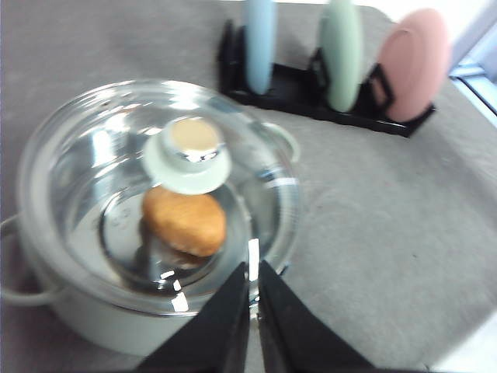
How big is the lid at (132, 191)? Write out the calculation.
True span ≈ 23.7 cm
Edge pixels: (20, 172), (297, 220)
Span in the image = sqrt((297 - 20)^2 + (220 - 172)^2) = 281 px
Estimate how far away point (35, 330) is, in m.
0.34
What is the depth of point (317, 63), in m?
0.69
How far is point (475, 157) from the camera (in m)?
0.78
